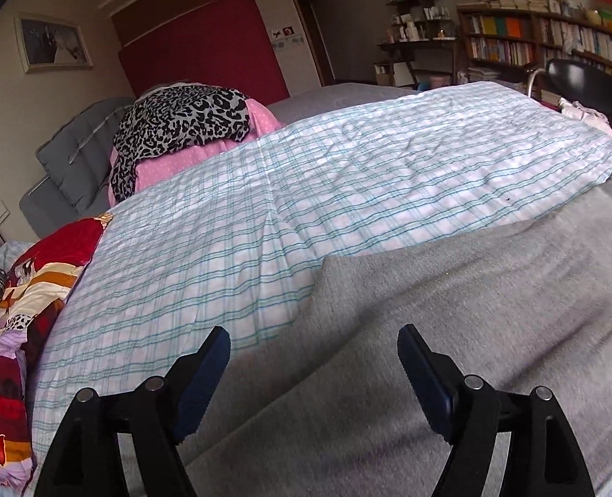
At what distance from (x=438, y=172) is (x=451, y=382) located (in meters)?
0.347

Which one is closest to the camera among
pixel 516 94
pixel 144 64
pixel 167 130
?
pixel 516 94

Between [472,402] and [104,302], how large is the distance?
1.451 ft

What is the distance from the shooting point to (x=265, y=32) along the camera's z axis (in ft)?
8.183

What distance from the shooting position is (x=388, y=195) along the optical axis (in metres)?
0.333

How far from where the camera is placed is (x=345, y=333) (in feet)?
0.617

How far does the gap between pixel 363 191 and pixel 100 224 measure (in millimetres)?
608

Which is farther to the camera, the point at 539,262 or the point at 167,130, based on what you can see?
the point at 167,130

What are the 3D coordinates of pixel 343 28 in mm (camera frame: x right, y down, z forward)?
(609, -3787, 3409)

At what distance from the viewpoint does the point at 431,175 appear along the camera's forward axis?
0.345 m

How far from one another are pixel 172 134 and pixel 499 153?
99.5 centimetres

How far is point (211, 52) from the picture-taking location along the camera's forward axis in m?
2.469

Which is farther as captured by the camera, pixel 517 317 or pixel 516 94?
pixel 516 94

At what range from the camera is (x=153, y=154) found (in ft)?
2.750

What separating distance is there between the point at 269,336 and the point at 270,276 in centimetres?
7.6

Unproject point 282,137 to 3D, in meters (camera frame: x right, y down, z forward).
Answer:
(-0.057, -0.258, 0.585)

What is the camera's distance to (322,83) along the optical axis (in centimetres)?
342.4

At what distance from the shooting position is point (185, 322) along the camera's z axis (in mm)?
256

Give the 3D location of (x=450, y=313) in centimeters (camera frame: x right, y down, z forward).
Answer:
(9.7, 4.3, 15.8)

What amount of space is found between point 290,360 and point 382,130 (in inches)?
19.60

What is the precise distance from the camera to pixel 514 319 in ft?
0.455

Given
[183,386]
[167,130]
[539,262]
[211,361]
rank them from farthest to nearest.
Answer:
[167,130], [539,262], [211,361], [183,386]

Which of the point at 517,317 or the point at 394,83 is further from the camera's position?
the point at 394,83
